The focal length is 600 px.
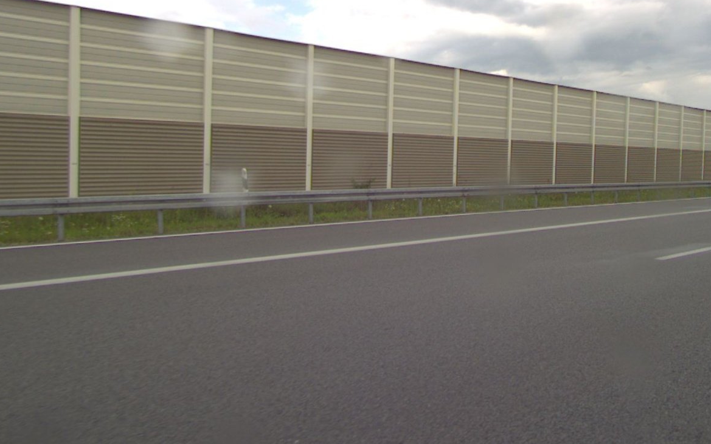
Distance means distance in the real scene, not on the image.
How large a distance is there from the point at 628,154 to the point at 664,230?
2594 centimetres

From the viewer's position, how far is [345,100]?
23.1m

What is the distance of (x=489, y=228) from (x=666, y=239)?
3637 mm

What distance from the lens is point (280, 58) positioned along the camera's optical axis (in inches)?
832

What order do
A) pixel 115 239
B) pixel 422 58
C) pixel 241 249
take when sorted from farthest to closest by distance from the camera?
pixel 422 58 > pixel 115 239 > pixel 241 249

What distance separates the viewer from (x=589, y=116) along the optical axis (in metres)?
34.0

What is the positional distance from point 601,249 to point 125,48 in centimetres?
1444

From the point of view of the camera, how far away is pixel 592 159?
34240 mm

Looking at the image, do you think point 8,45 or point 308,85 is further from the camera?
point 308,85

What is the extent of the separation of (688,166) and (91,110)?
40.2 meters

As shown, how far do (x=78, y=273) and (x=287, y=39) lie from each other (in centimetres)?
1479

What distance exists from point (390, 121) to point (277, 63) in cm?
560

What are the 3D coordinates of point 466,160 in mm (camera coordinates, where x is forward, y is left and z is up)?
(27474, -5117, 2719)

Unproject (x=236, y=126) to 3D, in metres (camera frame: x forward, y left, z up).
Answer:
(20.19, 3.97, 3.09)

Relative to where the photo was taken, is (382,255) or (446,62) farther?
(446,62)

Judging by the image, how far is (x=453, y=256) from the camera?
961cm

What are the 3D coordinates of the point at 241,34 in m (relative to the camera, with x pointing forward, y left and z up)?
(20.10, 3.86, 6.10)

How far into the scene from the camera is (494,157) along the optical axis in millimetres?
28792

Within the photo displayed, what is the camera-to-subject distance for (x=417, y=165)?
25.6 m

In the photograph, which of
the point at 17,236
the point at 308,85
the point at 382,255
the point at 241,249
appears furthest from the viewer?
the point at 308,85

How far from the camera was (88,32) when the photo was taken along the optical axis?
677 inches

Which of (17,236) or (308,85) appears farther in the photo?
(308,85)

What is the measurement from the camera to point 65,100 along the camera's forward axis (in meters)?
17.0
